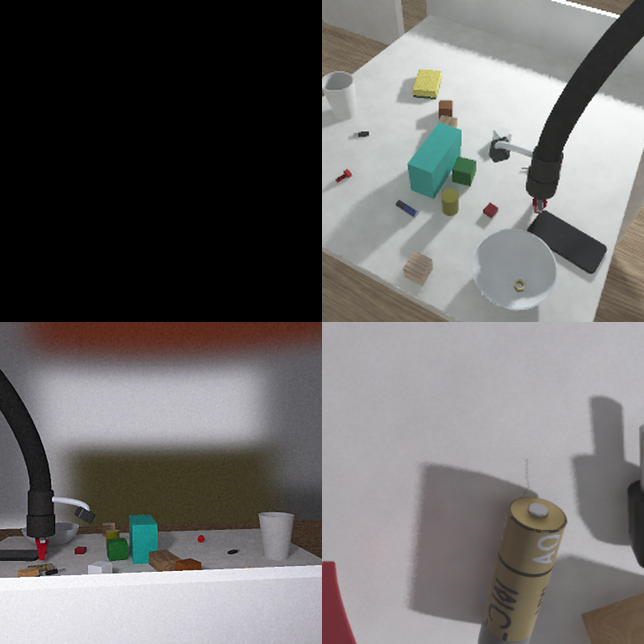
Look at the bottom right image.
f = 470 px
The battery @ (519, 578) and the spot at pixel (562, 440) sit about 3.5 centimeters from each other.
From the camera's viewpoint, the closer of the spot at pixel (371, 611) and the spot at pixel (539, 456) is the spot at pixel (539, 456).
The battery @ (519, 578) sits 11.7 centimeters from the camera.
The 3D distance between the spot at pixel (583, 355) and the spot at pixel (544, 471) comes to 2.9 centimeters.
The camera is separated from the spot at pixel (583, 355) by 10.2 centimeters.
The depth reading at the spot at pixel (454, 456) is 11.2 centimeters.
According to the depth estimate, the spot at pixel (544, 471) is 11.7 centimeters from the camera.
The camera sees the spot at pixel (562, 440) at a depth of 11.3 centimeters.
